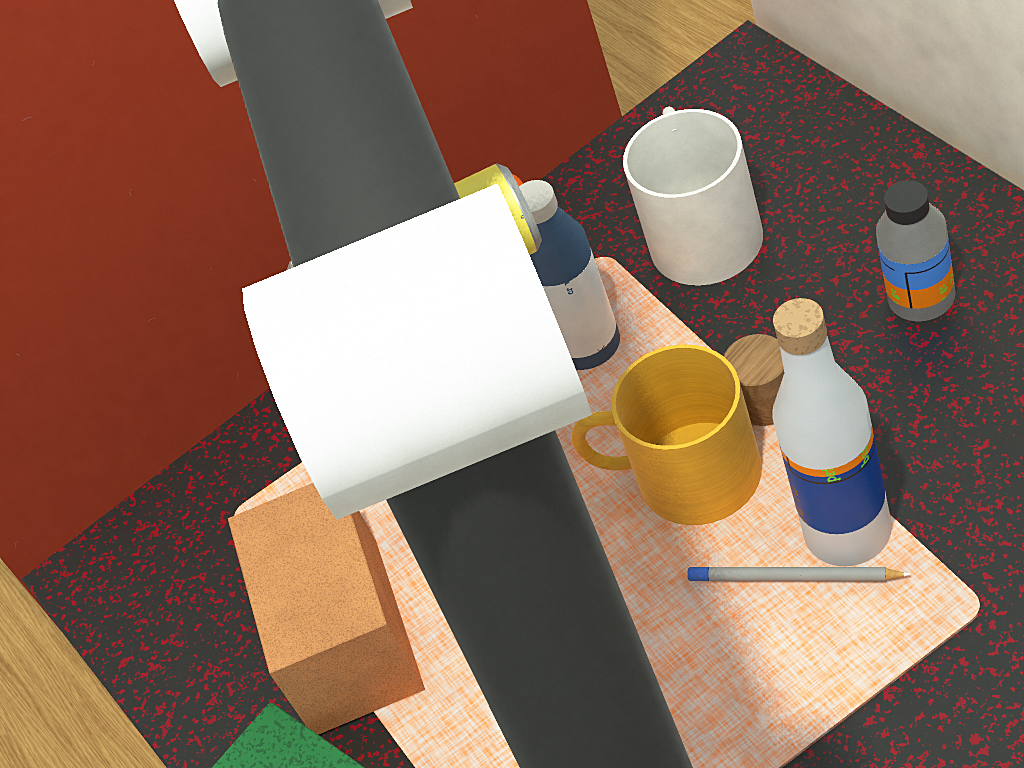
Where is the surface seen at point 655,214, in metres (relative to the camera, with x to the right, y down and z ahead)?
(0.106, -0.126, 1.501)

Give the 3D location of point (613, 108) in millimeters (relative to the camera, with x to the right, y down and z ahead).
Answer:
(106, -288, 2112)

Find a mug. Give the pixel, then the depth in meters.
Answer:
(702,218), 1.492 meters

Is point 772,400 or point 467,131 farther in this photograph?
point 467,131

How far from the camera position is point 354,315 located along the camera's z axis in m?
0.673

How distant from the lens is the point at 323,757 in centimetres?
134.5

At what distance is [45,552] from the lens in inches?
76.94

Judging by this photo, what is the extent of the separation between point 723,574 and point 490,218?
73.2cm

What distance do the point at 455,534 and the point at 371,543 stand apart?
28.29 inches

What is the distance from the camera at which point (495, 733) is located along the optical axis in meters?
1.355

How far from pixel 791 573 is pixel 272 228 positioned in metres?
0.740

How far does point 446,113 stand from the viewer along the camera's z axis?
6.456 feet

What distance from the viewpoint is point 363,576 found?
134.9 cm

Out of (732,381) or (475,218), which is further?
(732,381)

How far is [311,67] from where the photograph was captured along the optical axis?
2.606ft

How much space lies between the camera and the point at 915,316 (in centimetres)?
147.3

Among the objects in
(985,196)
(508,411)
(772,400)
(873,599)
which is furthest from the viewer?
(985,196)

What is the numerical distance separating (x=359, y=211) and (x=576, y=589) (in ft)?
0.538
